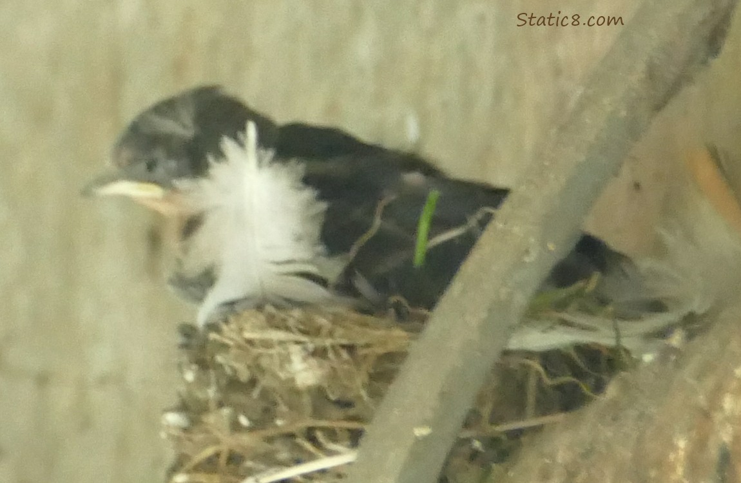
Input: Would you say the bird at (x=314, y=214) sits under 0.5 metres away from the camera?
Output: yep
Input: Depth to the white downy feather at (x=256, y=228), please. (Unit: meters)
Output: 0.256 metres
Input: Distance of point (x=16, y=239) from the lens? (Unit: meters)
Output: 0.334 metres
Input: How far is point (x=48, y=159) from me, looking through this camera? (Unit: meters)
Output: 0.337 metres
